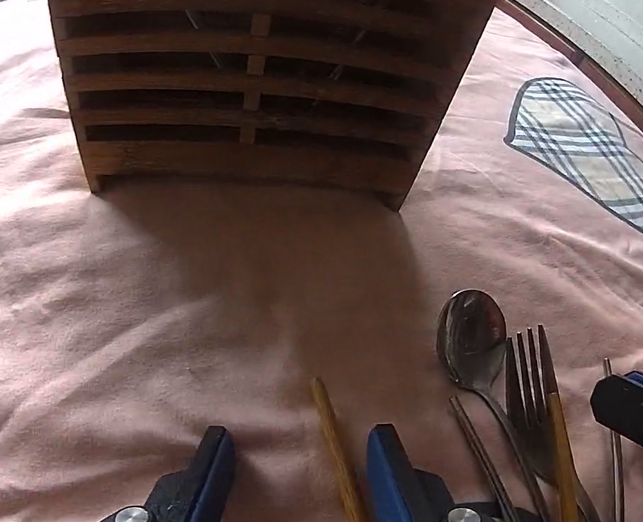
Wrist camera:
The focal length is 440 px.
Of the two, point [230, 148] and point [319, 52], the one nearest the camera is point [319, 52].
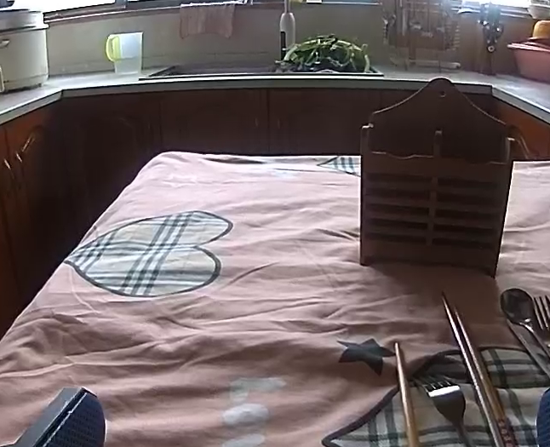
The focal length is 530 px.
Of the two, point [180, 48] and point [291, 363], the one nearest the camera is point [291, 363].
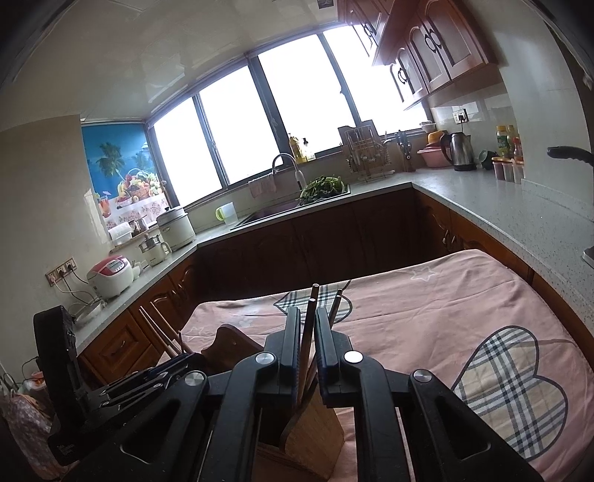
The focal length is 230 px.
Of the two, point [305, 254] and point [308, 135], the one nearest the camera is point [305, 254].
